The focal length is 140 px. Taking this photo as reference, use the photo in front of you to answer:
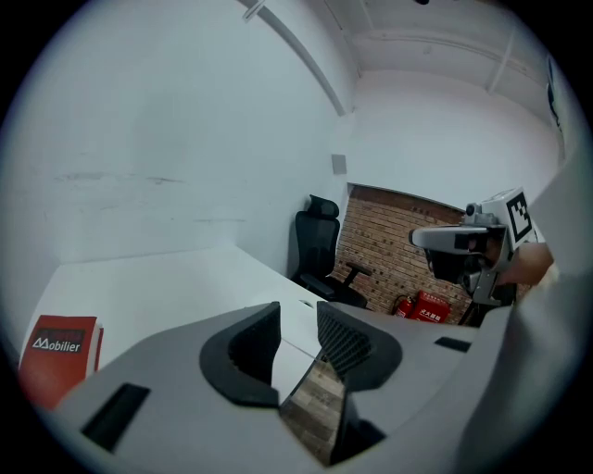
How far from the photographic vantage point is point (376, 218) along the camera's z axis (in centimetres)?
136.9

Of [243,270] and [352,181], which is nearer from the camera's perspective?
[243,270]

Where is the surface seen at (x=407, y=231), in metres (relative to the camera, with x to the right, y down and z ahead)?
(1.126, -0.044, 1.201)

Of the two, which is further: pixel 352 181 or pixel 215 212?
pixel 352 181

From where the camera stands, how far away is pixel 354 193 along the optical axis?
1.480 metres

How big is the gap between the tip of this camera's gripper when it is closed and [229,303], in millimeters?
314

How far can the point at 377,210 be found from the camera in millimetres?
1357

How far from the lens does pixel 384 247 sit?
1335 mm

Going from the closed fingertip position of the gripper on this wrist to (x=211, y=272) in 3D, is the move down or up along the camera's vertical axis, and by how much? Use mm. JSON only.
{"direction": "down", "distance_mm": 73}

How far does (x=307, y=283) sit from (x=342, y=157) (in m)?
1.179

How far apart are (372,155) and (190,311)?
167.1 cm

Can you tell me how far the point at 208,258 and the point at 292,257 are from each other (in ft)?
2.565

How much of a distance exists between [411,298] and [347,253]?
0.856 m

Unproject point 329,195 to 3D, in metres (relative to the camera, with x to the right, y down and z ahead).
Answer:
(0.356, -0.435, 1.442)

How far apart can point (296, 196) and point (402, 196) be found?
43.56 inches

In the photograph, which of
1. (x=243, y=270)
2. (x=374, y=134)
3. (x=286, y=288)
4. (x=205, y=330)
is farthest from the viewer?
(x=374, y=134)

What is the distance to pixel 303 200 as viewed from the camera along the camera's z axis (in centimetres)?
109.7

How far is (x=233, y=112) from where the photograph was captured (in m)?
0.462

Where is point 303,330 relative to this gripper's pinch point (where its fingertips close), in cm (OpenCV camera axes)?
(0.9, 17.0, 18.2)

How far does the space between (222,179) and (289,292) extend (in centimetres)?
54.4

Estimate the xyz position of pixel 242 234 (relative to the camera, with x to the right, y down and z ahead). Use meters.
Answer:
(-0.293, -0.009, 0.733)

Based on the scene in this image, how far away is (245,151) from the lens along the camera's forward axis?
1.929 feet

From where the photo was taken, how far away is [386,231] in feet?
4.323

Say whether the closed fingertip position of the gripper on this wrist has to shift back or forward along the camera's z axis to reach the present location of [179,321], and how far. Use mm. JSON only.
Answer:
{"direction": "forward", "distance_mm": 112}

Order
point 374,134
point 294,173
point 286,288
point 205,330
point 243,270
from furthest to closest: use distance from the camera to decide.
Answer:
point 374,134 → point 294,173 → point 243,270 → point 286,288 → point 205,330

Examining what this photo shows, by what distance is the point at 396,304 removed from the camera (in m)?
1.263

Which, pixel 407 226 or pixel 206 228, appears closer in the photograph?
pixel 206 228
